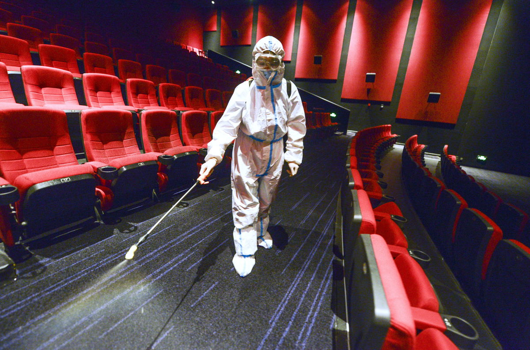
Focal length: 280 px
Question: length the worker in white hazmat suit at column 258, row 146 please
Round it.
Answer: Approximately 1.6 metres

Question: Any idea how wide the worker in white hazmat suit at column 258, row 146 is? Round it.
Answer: Approximately 0.6 metres

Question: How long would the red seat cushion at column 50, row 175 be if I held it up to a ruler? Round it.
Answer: Approximately 0.5 metres

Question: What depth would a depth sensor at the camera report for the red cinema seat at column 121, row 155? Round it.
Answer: Approximately 2.5 metres

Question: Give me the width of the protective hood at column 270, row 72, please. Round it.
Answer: Approximately 0.2 metres

